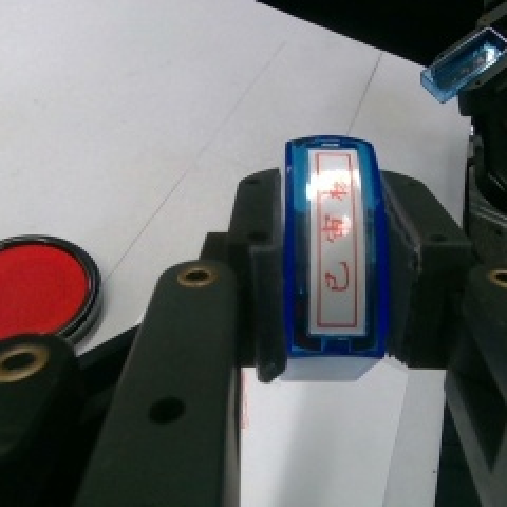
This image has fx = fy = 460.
How big is the small translucent blue plastic stamp at (480, 49) along its longest side? Report lengths in metres. Answer in a sentence. Lengthwise, the small translucent blue plastic stamp at (480, 49) comes in at around 0.052 meters.
